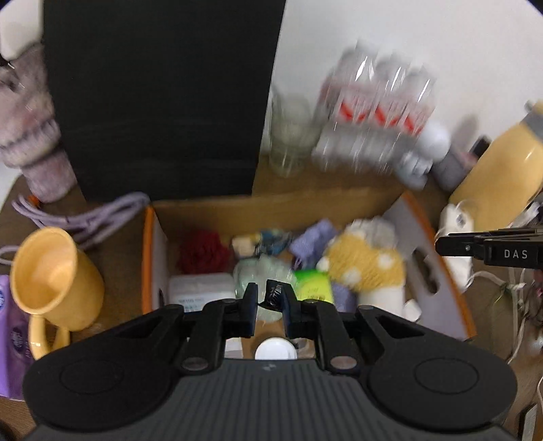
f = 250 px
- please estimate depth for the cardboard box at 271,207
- 28.3 cm.
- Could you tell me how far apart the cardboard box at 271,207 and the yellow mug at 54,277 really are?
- 28.2 cm.
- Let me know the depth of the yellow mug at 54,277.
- 22.0 cm.
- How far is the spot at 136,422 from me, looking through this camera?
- 3.4 cm.
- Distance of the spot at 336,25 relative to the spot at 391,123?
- 18.0 cm.
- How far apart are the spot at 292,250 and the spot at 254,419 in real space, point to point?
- 25.8 cm.
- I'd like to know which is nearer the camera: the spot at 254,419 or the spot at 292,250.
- The spot at 254,419.
